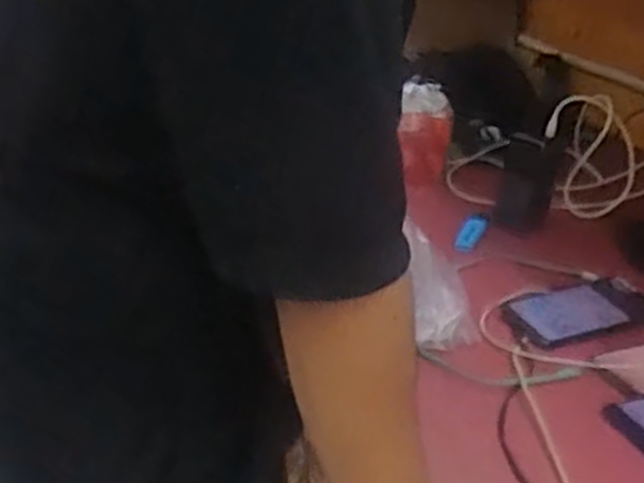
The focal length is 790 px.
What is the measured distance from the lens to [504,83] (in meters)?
1.30

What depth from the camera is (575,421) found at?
771mm

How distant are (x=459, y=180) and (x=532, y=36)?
42.7 centimetres

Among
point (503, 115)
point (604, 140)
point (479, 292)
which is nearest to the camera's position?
point (479, 292)

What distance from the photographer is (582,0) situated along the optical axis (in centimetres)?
152.8

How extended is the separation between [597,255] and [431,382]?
383mm

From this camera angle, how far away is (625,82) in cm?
152.8

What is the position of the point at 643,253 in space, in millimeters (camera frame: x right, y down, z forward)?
(385, 22, 1051)

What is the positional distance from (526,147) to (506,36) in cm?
58.4

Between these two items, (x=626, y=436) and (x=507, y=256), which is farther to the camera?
(x=507, y=256)

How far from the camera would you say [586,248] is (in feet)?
3.55

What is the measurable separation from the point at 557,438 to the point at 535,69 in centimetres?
102.0

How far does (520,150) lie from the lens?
1.12m

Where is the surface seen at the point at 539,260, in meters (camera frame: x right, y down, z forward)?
(0.268, 0.030, 1.063)

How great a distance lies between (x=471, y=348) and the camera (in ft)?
2.81

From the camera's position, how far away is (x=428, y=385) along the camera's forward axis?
0.78 metres

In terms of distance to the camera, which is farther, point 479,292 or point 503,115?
point 503,115

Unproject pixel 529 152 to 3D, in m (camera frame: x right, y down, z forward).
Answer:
(0.263, -0.108, 1.115)

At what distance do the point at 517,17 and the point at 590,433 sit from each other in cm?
104.9

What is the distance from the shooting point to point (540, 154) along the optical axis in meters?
1.11

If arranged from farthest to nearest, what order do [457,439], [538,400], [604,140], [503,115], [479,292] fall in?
[503,115]
[604,140]
[479,292]
[538,400]
[457,439]

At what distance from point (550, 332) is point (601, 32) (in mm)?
811

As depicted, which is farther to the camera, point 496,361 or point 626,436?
point 496,361
